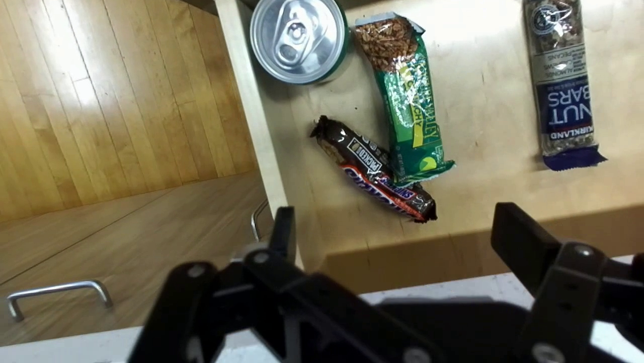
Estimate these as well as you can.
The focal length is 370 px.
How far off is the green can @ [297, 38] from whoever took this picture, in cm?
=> Depth: 21 cm.
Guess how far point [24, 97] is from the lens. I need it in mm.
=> The depth is 1104 mm.
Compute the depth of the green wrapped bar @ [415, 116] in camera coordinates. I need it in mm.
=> Estimated at 281 mm.
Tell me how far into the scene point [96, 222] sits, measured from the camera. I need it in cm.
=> Its depth is about 80 cm.
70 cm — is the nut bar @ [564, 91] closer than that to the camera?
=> Yes.
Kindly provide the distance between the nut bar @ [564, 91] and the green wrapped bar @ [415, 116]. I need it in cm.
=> Roughly 11 cm.
